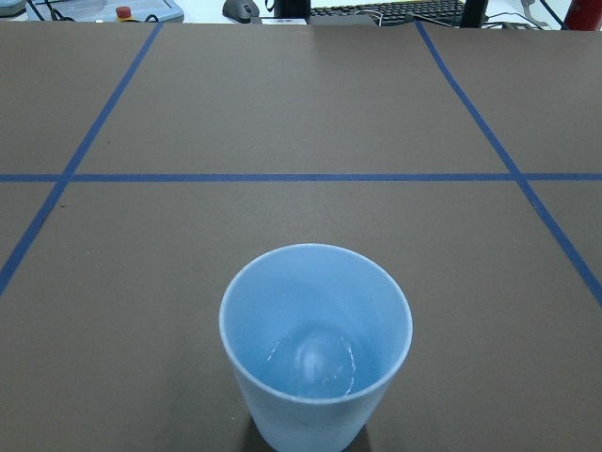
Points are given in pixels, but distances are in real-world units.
Determine the distance from the spot at x=322, y=121 to the spot at x=124, y=140. No need to be exact.
Answer: ~20 centimetres
I'd like the distance from the camera to the spot at x=306, y=109. No need to be exact.
Answer: ~47 centimetres
Could you check if the spot at x=124, y=140 is closer to the camera than 20 centimetres? Write 1 for yes and 0 for no.
Answer: 0
Order the spot at x=322, y=121 and the spot at x=160, y=289 by distance to the camera: which is closest?
Answer: the spot at x=160, y=289
I want the depth gap: how far behind the spot at x=599, y=235 is the spot at x=243, y=137? No need to be exact.
Answer: ~9 centimetres
